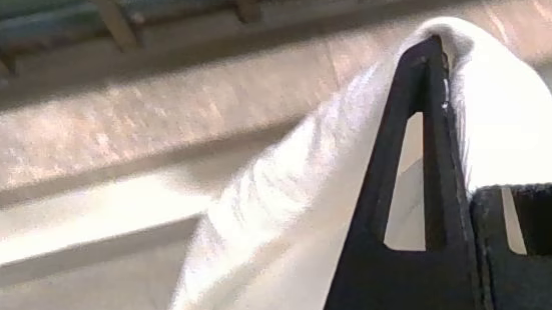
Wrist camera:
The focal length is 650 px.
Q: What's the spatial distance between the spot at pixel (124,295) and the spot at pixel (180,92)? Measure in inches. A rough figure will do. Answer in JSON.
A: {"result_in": 13}
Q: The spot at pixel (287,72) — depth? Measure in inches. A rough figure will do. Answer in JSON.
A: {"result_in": 30}
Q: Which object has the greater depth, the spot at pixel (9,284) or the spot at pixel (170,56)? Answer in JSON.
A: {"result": "spot at pixel (9,284)"}
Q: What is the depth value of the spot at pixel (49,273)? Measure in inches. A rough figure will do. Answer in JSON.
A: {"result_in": 38}
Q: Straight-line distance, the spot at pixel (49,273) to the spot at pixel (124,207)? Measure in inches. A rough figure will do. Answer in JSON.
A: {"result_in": 7}
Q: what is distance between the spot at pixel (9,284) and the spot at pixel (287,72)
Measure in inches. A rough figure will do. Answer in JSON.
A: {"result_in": 20}
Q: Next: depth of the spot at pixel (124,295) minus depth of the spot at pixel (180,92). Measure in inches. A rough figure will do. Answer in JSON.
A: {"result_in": 8}
